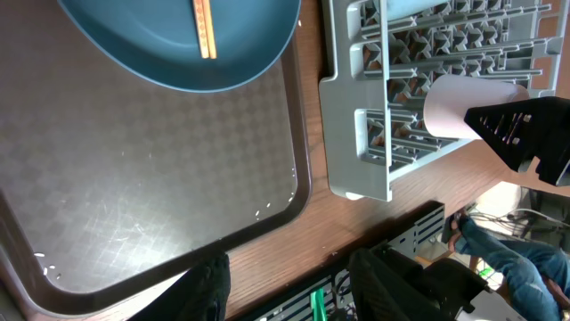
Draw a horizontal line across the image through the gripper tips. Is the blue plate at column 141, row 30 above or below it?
above
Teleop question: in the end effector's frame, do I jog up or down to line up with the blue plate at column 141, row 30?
up
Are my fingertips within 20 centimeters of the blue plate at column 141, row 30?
no
